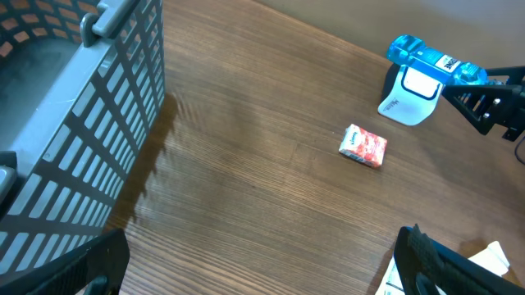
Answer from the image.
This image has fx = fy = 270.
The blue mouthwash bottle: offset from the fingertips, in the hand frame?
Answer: 27 cm to the right, then 0 cm up, then 31 cm forward
